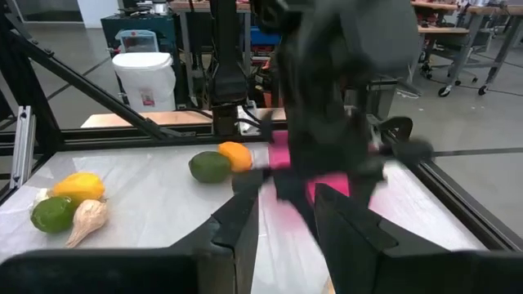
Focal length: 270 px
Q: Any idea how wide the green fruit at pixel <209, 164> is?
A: roughly 72 millimetres
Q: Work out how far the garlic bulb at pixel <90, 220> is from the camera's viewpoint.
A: roughly 360 millimetres
